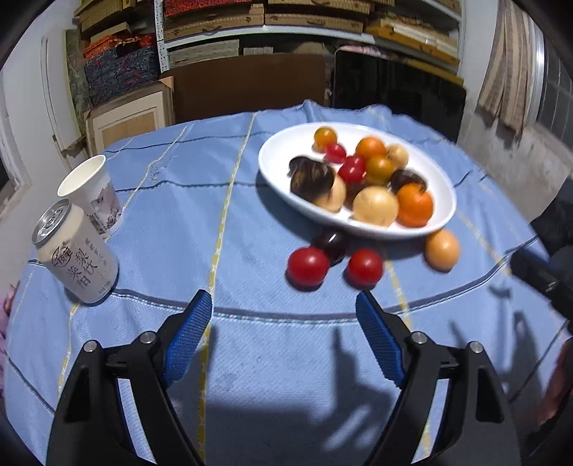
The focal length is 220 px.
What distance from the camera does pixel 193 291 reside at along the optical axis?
170 millimetres

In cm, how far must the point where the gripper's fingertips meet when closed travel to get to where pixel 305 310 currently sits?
4.1

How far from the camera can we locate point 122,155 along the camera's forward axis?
14.31 inches

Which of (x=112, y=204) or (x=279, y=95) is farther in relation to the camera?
(x=279, y=95)

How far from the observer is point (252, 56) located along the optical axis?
851 millimetres

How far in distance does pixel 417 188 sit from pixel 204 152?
321mm

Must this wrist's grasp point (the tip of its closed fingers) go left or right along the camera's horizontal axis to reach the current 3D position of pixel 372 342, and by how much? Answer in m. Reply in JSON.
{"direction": "right", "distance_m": 0.041}

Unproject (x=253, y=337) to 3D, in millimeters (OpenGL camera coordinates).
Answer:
(-21, -73, -146)

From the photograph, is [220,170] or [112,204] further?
[220,170]

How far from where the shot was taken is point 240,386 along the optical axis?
0.121 meters

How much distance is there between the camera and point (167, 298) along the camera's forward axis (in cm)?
16.4

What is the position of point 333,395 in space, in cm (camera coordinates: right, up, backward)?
(3.4, -10.6, -11.6)

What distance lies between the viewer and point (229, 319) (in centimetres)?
15.4

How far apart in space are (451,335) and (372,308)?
0.124 metres

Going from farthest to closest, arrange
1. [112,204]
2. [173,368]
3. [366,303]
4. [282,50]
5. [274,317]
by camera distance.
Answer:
[282,50] > [112,204] > [274,317] > [366,303] > [173,368]

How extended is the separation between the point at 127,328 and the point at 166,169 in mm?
253

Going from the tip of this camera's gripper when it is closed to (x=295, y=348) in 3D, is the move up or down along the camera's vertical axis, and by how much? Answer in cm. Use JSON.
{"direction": "down", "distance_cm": 4.4}

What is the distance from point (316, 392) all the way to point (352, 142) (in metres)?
0.348

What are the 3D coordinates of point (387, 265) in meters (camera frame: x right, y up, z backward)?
(0.097, -0.027, -0.188)

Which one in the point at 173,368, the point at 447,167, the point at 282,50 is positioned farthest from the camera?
the point at 282,50

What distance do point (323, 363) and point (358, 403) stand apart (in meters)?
0.040

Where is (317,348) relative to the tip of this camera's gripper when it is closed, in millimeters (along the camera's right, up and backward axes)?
(24, -45, -9)

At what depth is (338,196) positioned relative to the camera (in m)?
0.207

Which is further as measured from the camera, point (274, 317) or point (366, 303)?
point (274, 317)

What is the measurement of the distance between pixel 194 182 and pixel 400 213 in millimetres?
256

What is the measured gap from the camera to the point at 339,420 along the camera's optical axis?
0.104m

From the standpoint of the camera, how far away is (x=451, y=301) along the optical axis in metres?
0.157
